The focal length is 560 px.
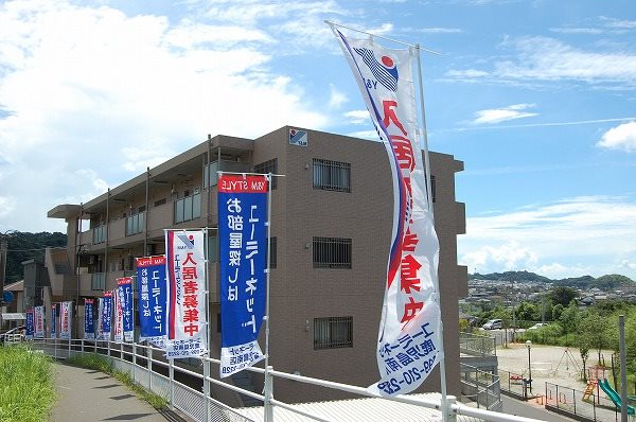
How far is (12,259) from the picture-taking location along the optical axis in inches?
2734

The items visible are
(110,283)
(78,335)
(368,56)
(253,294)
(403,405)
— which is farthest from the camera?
(78,335)

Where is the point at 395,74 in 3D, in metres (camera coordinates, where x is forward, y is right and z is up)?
(4.96, 0.69, 1.20)

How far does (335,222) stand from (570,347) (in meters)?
52.4

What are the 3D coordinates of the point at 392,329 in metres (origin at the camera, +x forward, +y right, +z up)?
(4.43, 0.59, -0.93)

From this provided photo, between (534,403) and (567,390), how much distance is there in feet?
18.1

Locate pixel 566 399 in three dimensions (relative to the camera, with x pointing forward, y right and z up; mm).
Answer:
(30984, 13728, -10391)

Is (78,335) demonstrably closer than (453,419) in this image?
No

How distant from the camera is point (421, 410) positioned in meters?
10.6

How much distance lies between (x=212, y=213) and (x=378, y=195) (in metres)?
5.78

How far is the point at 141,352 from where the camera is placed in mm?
25141

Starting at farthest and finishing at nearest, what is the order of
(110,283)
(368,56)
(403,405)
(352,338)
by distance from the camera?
(110,283), (352,338), (403,405), (368,56)

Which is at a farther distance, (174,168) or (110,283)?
(110,283)

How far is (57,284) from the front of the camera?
110ft

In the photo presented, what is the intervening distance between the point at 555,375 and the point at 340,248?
100 feet

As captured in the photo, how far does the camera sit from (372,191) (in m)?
19.4

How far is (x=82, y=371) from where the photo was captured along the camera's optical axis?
18766 mm

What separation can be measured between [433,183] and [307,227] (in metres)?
5.86

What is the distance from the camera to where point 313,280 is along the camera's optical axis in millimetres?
17797

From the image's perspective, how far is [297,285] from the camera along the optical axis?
17484 mm

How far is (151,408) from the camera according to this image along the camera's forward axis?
11211 millimetres

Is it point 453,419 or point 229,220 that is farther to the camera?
point 229,220

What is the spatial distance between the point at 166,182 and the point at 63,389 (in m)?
13.1
